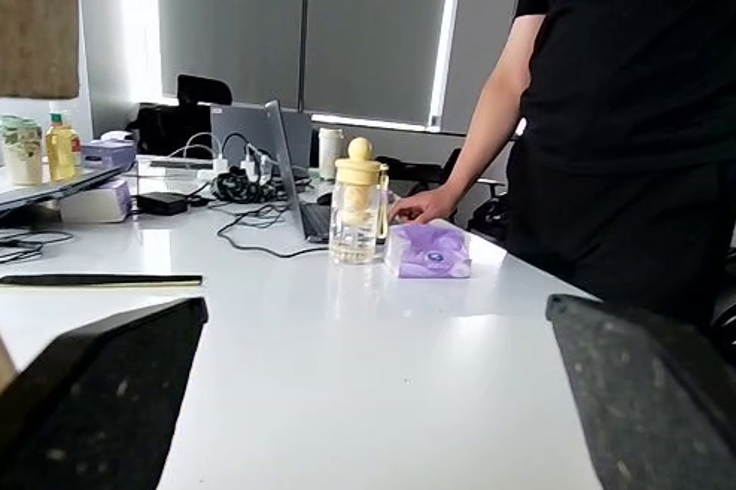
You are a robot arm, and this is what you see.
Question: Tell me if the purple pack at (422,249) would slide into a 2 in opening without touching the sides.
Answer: No

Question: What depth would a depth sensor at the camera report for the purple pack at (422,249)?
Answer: 26.3 in

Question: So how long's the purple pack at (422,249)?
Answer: 4.8 in

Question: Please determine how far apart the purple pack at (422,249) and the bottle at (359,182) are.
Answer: 5.4 in

